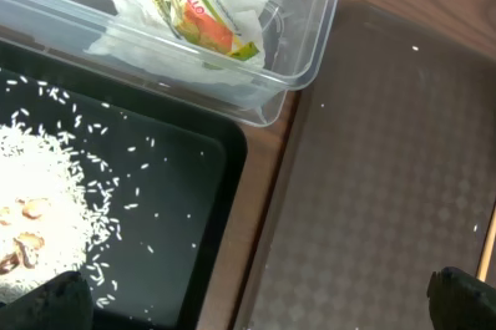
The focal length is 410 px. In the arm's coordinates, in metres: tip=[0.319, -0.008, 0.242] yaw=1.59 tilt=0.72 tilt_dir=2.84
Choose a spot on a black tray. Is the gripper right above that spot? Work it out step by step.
Black tray: at (145, 326)
Spot straight below the gripper: (174, 252)
Error right in the picture ≈ -0.019 m
Error up in the picture ≈ -0.057 m
Picture right, in the arm's axes = (cos(yaw), sin(yaw)) = (cos(1.59), sin(1.59)) = (-0.019, 1.000)
Picture up, in the arm's axes = (-sin(yaw), cos(yaw)) = (-1.000, -0.019)
Move = error right * picture right + error up * picture up = -0.019 * (-0.019, 1.000) + (-0.057) * (-1.000, -0.019) = (0.057, -0.018) m
Goal = tip + move = (0.319, -0.008) + (0.057, -0.018) = (0.376, -0.026) m
Length of the move = sqrt(0.057^2 + (-0.018)^2) = 0.060 m
Lined up (within 0.02 m)? 0.060 >= 0.02, so no
